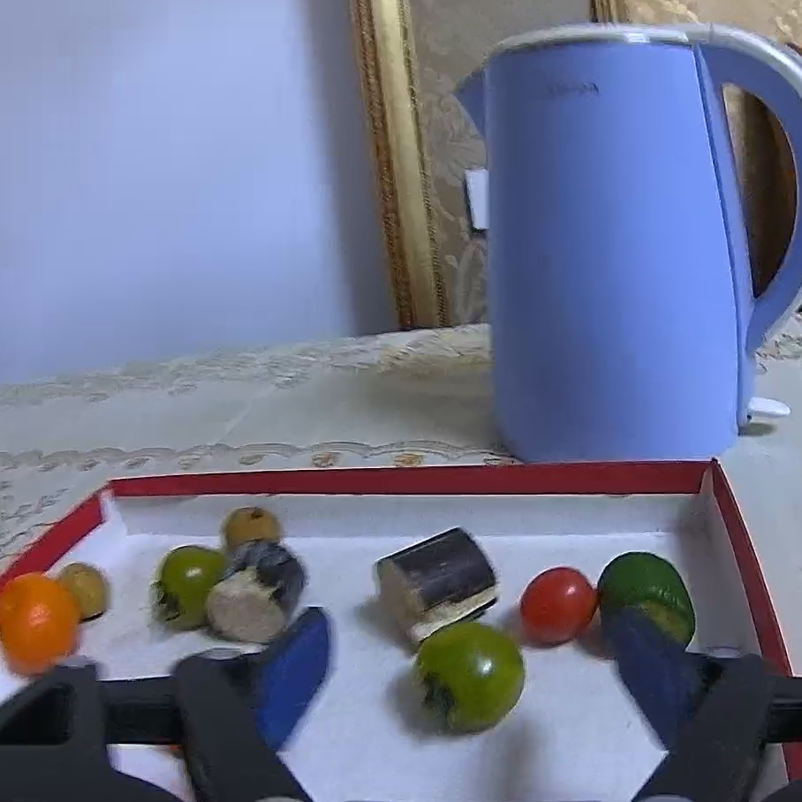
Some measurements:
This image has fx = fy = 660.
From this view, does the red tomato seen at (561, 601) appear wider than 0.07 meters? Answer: no
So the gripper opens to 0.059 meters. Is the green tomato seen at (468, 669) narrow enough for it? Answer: yes
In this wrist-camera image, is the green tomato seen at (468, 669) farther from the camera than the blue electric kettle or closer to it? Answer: closer
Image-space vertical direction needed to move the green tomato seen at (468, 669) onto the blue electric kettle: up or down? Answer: up
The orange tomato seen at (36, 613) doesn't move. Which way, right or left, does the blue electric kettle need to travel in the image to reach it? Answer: left
